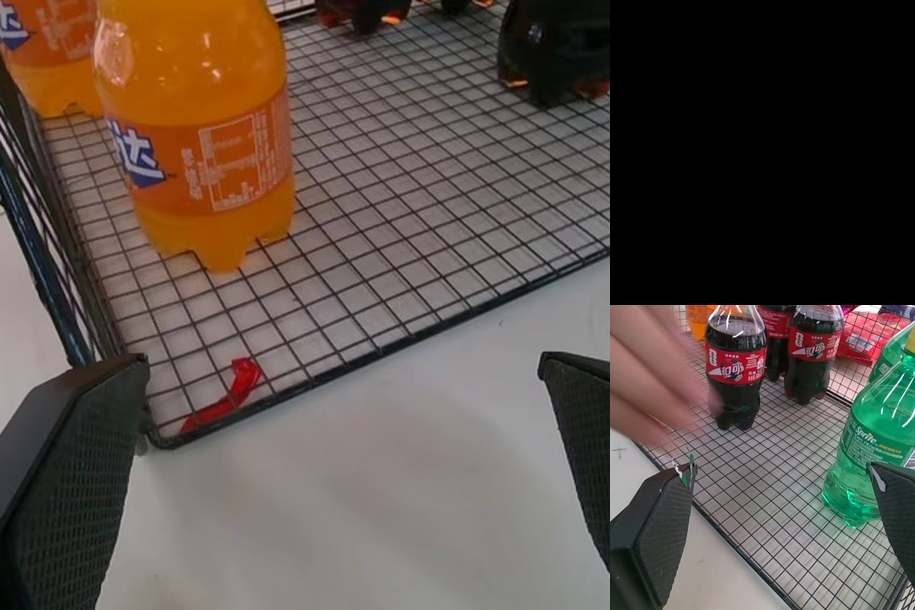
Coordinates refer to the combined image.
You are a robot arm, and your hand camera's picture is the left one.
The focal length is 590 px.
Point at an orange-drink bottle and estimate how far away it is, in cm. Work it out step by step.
Pixel: (196, 98)
Edges: (109, 120), (287, 98)
Size in pixels = sqrt((287 - 109)**2 + (120 - 98)**2) = 179 px
Actual size ~ 5.7 cm
Depth = focal length * actual size / size in pixels = 590 * 5.7 / 179 = 18.8 cm
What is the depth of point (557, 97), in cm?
27.5
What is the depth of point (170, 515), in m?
0.163
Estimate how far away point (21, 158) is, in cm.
11.0
